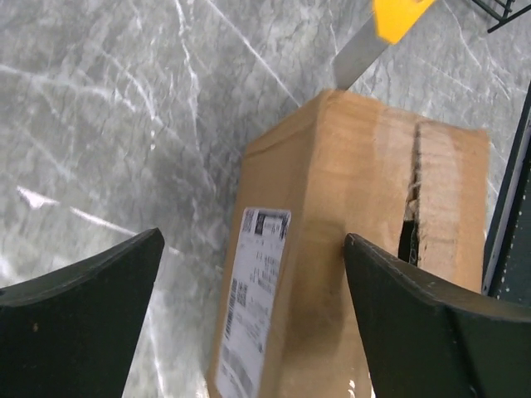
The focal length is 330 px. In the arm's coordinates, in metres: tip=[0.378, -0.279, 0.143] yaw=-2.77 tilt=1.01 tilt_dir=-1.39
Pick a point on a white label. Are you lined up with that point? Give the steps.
White label: at (264, 225)
Where the gripper would land if lowered straight down: (213, 236)
Gap right in the picture ≈ 0.016 m
Gap up in the picture ≈ 0.007 m
Picture right, in the arm's axes = (cos(yaw), sin(yaw)) = (cos(-2.77), sin(-2.77)) = (-0.932, -0.363)
Picture up, in the arm's axes = (-sin(yaw), cos(yaw)) = (0.363, -0.932)
Move = gap right * picture right + gap up * picture up = 0.016 * (-0.932, -0.363) + 0.007 * (0.363, -0.932) = (-0.012, -0.012) m
Target = tip + move = (0.378, -0.279) + (-0.012, -0.012) = (0.366, -0.291) m
Distance to move = sqrt((-0.012)^2 + (-0.012)^2) = 0.017 m
Lined up (within 0.02 m)? 0.017 < 0.02, so yes
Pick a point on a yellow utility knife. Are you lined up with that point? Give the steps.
Yellow utility knife: at (393, 16)
Where the gripper would land if lowered straight down: (213, 236)
Gap right in the picture ≈ 0.049 m
Gap up in the picture ≈ 0.093 m
Picture right, in the arm's axes = (cos(yaw), sin(yaw)) = (cos(-2.77), sin(-2.77)) = (-0.932, -0.363)
Picture up, in the arm's axes = (-sin(yaw), cos(yaw)) = (0.363, -0.932)
Move = gap right * picture right + gap up * picture up = 0.049 * (-0.932, -0.363) + 0.093 * (0.363, -0.932) = (-0.012, -0.104) m
Target = tip + move = (0.378, -0.279) + (-0.012, -0.104) = (0.366, -0.383) m
Distance to move = sqrt((-0.012)^2 + (-0.104)^2) = 0.105 m
Lined up (within 0.02 m)? 0.105 >= 0.02, so no
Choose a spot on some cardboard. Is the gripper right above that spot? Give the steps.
Cardboard: at (343, 163)
Where the gripper would land if lowered straight down: (213, 236)
Gap right in the picture ≈ 0.041 m
Gap up in the picture ≈ 0.036 m
Picture right, in the arm's axes = (cos(yaw), sin(yaw)) = (cos(-2.77), sin(-2.77)) = (-0.932, -0.363)
Picture up, in the arm's axes = (-sin(yaw), cos(yaw)) = (0.363, -0.932)
Move = gap right * picture right + gap up * picture up = 0.041 * (-0.932, -0.363) + 0.036 * (0.363, -0.932) = (-0.025, -0.048) m
Target = tip + move = (0.378, -0.279) + (-0.025, -0.048) = (0.353, -0.327) m
Distance to move = sqrt((-0.025)^2 + (-0.048)^2) = 0.054 m
Lined up (within 0.02 m)? 0.054 >= 0.02, so no
